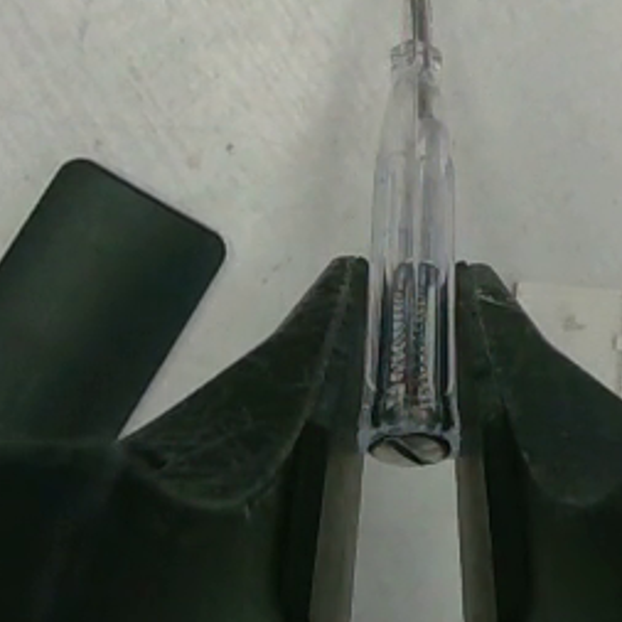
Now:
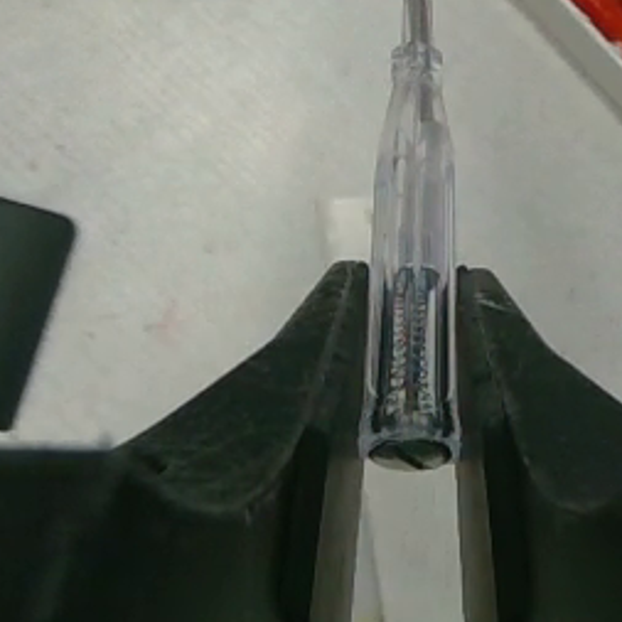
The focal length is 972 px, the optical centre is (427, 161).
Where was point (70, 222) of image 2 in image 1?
[221, 243]
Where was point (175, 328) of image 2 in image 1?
hidden
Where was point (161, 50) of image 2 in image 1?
[374, 58]
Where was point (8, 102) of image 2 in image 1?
[182, 76]
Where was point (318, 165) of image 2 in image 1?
[521, 242]
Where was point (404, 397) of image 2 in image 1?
moved
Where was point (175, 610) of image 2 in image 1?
on the gripper
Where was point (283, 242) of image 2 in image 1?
hidden
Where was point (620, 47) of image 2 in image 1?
out of view
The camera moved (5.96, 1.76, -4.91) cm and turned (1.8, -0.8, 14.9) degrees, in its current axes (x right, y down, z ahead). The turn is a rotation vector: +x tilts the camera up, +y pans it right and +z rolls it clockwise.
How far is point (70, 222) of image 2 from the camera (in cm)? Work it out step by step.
In image 1: (221, 243)
Lens distortion: small
Without the rotation = (221, 243) rotated by (-1.8, 0.8, -14.9) degrees = (266, 322)
Disparity in x = 266 − 70 = 196 px
Pixels from centre = 266 − 427 = -161 px
Depth = (focal length × move right − pixels from centre × move ahead) ÷ disparity = (972 × 5.96 − (-161) × (-4.91)) ÷ 196 = (5793.12 − 790.51) ÷ 196 = 5002.61 ÷ 196 = 25.5 cm
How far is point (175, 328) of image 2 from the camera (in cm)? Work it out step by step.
In image 1: hidden, so can't triangulate
Estimated depth ≈ 25.6 cm
